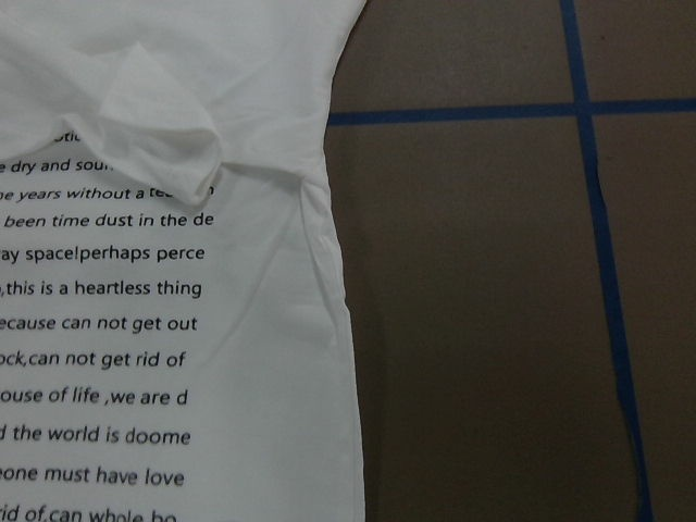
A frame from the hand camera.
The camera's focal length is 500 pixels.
Q1. Find the distance between the surface at (139,119) and the surface at (456,210). Use centimetres.
A1. 22.7

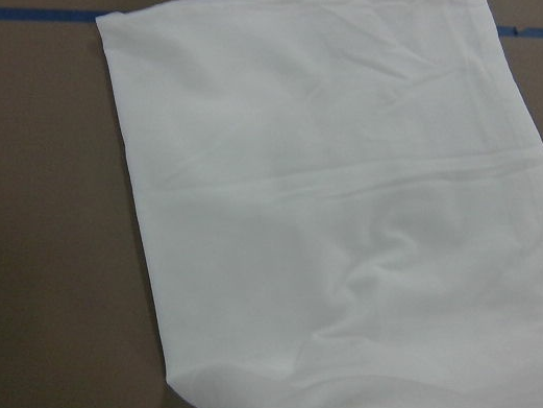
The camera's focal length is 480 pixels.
Q2. Find the distance between the surface at (392,151) and the surface at (113,290). Use centimetres.
A2. 23.8

